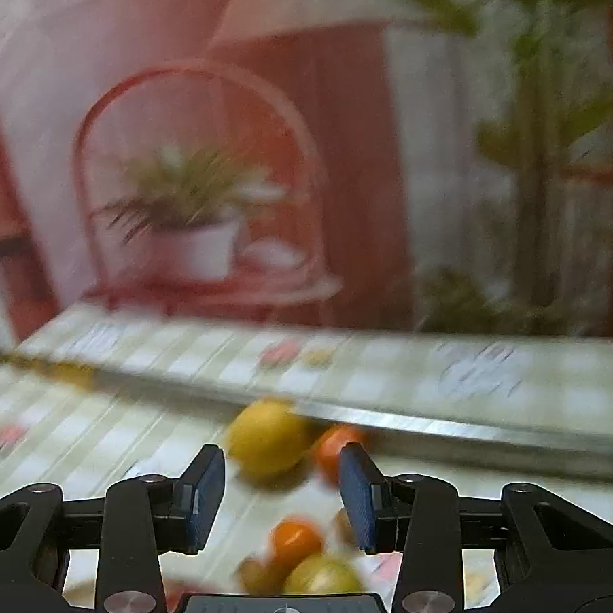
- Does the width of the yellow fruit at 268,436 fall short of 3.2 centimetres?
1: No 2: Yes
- 1: No
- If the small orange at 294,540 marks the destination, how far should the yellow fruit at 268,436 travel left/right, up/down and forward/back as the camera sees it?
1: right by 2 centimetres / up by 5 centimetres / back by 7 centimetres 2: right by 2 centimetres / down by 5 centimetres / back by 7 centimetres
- 2: right by 2 centimetres / down by 5 centimetres / back by 7 centimetres
